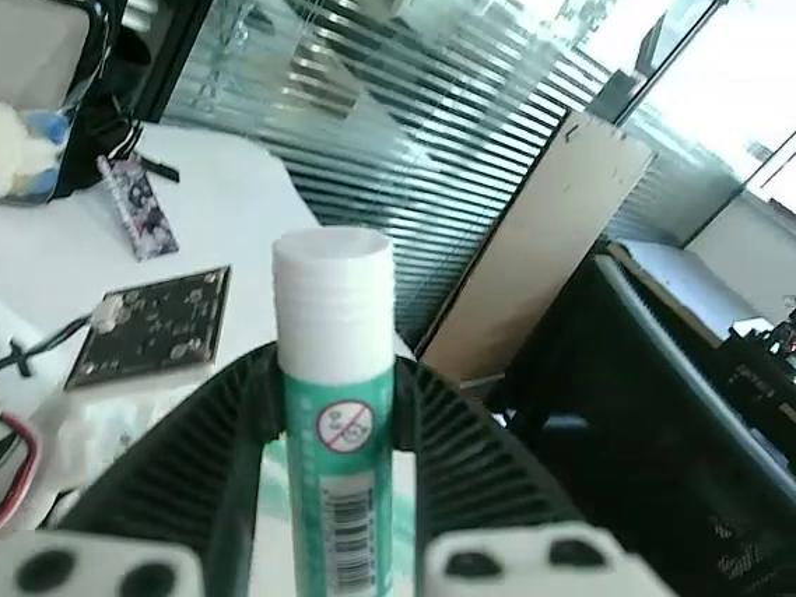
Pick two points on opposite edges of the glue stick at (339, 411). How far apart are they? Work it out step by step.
Actual span ≈ 2.0 cm
Edge pixels: (286, 411), (391, 411)
Span in the image = 391 − 286 = 105 px
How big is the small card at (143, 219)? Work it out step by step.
Actual span ≈ 10.1 cm
Edge pixels: (118, 160), (159, 254)
Span in the image = √((159 − 118)² + (254 − 160)²) = 103 px
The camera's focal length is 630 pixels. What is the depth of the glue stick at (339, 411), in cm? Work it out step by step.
Depth = focal length × actual span / span in the image = 630 × 2.0 / 105 = 12.0 cm
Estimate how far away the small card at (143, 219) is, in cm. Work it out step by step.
Depth = focal length × actual span / span in the image = 630 × 10.1 / 103 = 61.8 cm
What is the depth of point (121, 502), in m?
0.085
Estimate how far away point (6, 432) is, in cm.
37.8
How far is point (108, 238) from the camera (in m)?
0.560
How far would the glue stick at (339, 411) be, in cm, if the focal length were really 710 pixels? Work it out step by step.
Depth = focal length × actual span / span in the image = 710 × 2.0 / 105 = 13.5 cm
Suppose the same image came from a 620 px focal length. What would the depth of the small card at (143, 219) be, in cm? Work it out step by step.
Depth = focal length × actual span / span in the image = 620 × 10.1 / 103 = 60.8 cm
